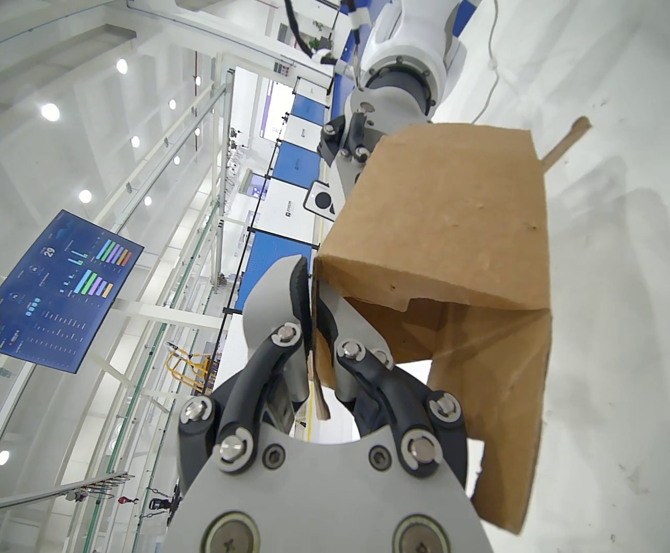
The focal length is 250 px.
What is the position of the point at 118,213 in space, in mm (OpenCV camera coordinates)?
(-3671, -1226, 4261)

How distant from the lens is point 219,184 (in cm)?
707.1

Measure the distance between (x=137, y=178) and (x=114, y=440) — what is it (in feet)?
17.068

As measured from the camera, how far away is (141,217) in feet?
16.504

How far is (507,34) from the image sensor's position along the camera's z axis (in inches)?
12.10

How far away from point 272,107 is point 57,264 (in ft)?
20.312

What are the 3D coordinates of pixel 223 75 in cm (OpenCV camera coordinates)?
(-278.6, -564.0, 651.0)

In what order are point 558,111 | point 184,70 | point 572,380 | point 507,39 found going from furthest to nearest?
point 184,70, point 507,39, point 558,111, point 572,380

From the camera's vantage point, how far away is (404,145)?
0.447ft

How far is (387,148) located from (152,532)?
6776 millimetres

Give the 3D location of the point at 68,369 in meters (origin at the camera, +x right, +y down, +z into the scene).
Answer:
(-2.471, 0.823, 2.229)

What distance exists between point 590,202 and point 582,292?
0.251ft

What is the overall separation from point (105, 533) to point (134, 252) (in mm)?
5201

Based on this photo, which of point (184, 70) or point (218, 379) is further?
point (184, 70)

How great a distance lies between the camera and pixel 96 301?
2588 millimetres

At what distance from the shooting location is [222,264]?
6524 millimetres

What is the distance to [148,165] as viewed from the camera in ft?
15.907

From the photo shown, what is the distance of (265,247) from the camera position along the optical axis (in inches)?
145.94

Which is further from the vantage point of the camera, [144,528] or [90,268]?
[144,528]

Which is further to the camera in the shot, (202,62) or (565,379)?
(202,62)

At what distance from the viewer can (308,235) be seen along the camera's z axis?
415.0 cm

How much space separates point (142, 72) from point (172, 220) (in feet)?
11.506

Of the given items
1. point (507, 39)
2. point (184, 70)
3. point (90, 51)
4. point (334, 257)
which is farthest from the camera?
point (184, 70)
